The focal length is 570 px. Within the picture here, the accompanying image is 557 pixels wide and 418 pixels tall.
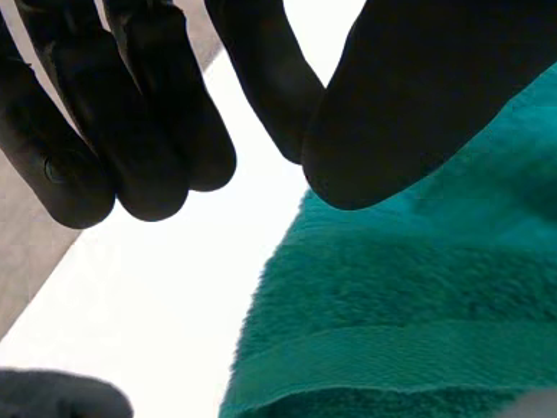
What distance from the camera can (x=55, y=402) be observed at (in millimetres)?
266

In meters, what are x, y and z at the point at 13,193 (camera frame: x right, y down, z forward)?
(-0.279, -0.016, 0.568)

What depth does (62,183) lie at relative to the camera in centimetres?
11.5

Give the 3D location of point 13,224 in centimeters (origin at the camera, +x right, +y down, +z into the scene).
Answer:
(-28.0, 1.6, 57.0)

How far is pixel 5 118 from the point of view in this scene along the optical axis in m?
0.115

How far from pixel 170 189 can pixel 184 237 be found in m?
0.281

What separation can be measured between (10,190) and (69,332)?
8.22 inches

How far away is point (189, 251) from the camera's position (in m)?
0.384

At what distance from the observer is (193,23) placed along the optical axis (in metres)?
0.668

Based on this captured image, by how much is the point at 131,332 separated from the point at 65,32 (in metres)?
0.269

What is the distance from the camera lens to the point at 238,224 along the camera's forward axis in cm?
36.2

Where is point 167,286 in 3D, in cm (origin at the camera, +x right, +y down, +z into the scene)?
(-7.4, 5.1, 37.1)

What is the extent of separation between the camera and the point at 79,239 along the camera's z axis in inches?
23.28

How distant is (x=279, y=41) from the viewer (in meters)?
0.148

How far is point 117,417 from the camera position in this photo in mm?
286
